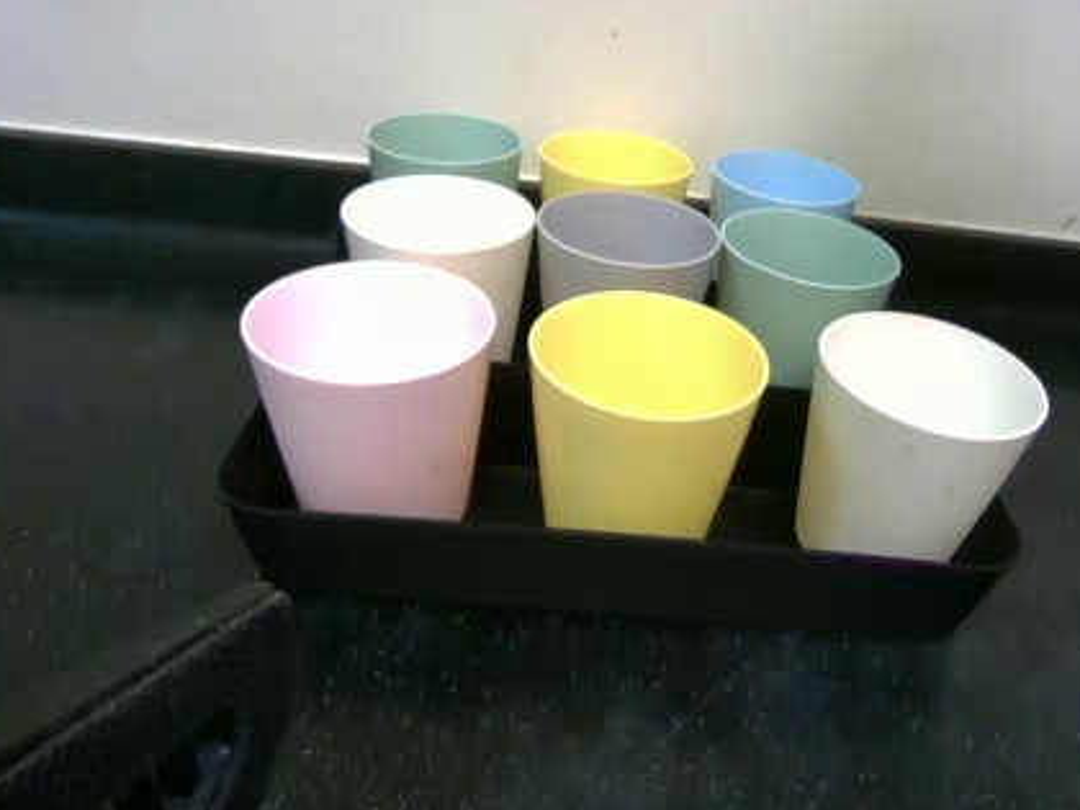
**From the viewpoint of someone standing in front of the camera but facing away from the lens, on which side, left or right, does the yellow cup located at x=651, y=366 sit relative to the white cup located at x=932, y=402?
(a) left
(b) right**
a

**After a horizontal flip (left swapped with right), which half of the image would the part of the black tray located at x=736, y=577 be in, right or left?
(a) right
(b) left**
b

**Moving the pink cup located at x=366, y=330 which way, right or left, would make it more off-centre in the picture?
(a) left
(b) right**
a

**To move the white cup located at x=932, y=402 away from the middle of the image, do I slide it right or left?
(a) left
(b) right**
b

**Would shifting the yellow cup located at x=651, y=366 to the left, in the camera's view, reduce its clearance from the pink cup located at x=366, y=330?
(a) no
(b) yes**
b

